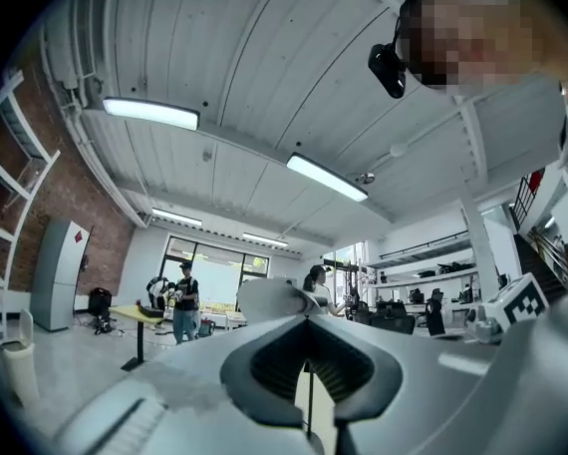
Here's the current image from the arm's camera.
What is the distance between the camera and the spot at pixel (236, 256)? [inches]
165.4
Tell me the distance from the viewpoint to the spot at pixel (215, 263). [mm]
3919
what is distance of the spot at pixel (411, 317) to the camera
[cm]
88.5
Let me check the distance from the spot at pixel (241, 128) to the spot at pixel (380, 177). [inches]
65.2
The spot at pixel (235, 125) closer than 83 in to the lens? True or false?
true
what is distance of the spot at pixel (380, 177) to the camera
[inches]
63.2
